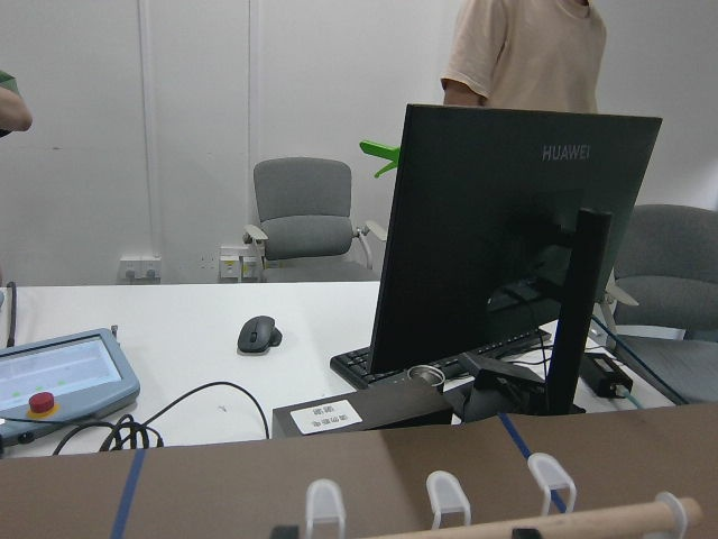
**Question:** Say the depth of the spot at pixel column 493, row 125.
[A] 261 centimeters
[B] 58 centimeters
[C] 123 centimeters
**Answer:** B

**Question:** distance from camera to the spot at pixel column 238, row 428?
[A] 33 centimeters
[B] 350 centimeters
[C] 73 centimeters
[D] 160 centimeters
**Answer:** C

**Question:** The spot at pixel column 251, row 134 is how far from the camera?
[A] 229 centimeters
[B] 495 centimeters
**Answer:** A

